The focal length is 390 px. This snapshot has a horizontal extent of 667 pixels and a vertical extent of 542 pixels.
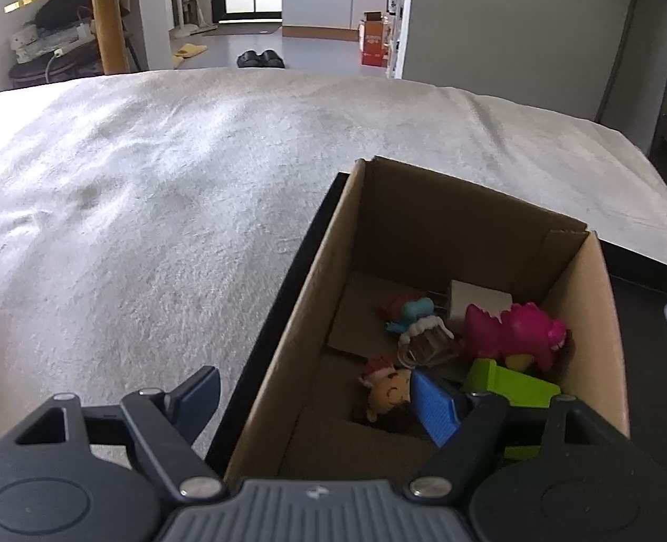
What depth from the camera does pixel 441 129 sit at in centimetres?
48.7

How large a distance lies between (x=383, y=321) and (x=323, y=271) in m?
0.097

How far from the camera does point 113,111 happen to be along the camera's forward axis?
50.4 centimetres

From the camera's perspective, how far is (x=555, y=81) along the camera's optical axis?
1269mm

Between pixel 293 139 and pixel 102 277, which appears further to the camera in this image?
pixel 293 139

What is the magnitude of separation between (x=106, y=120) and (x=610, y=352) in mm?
633

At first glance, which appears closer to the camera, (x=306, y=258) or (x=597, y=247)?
(x=597, y=247)

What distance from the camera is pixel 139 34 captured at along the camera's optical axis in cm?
126.2

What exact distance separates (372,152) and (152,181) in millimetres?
242

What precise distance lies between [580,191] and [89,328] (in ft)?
1.714

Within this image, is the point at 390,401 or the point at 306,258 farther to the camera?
the point at 306,258

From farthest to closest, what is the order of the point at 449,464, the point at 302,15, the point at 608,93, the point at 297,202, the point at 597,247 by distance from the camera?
the point at 302,15 > the point at 608,93 > the point at 297,202 > the point at 597,247 > the point at 449,464

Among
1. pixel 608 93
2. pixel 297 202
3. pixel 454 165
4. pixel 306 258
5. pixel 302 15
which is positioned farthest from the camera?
pixel 302 15

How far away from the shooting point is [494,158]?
44.4 cm

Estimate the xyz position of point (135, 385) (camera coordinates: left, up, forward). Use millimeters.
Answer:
(120, -70, 210)

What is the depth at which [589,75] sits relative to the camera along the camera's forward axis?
3.955 ft

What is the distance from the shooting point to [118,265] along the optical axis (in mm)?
276

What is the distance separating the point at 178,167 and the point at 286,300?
24.0 centimetres

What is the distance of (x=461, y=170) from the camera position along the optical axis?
0.418 metres

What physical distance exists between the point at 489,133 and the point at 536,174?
0.101 meters

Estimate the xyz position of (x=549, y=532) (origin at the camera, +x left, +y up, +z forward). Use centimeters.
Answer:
(-3.4, -4.0, 4.4)

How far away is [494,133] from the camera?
49.1cm

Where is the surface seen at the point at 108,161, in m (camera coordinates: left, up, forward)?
(0.263, 0.131, 0.396)
